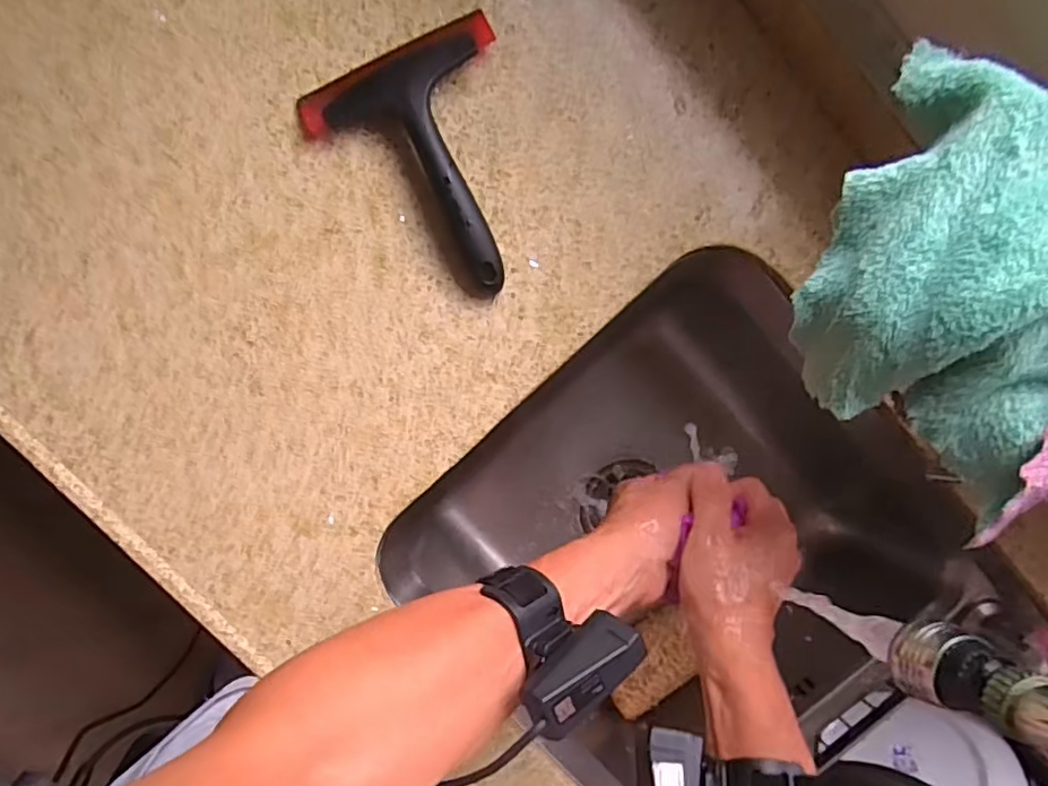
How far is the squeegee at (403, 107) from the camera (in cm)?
45.0
